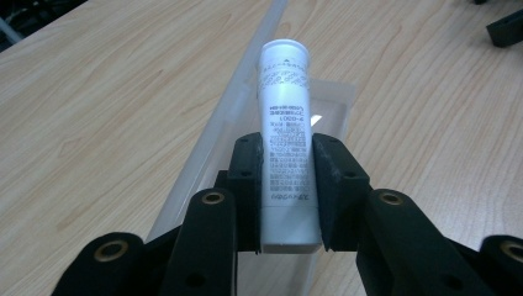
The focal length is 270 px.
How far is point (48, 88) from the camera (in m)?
0.256
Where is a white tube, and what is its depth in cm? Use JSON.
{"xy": [291, 237], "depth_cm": 8.5}
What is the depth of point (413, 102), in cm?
20.0
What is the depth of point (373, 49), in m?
0.234
